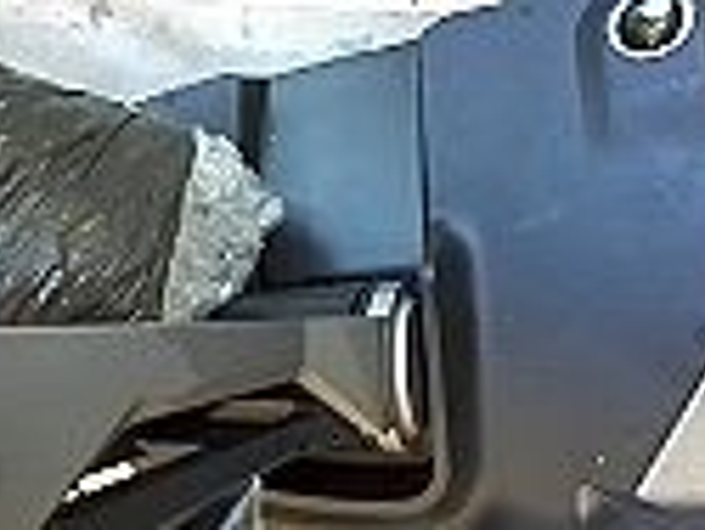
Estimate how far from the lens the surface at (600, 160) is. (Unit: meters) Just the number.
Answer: 0.383
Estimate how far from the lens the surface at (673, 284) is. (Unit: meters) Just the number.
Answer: 0.351
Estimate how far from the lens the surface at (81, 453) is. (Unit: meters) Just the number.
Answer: 0.173
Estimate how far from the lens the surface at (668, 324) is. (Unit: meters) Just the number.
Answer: 0.350
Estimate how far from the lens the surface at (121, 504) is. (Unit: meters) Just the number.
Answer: 0.182
